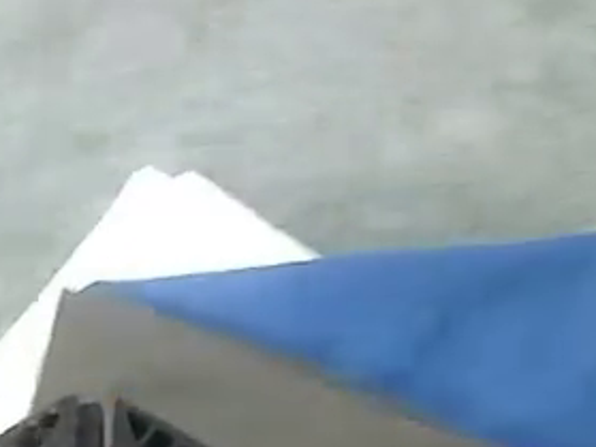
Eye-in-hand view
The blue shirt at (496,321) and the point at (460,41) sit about 9.8cm from each other.
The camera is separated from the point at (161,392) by 24.6cm.
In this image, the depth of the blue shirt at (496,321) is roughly 26.2cm.
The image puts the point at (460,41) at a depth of 31.6cm.
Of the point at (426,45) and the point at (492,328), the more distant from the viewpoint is the point at (426,45).
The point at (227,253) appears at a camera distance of 27.9cm.
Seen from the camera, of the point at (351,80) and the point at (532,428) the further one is the point at (351,80).
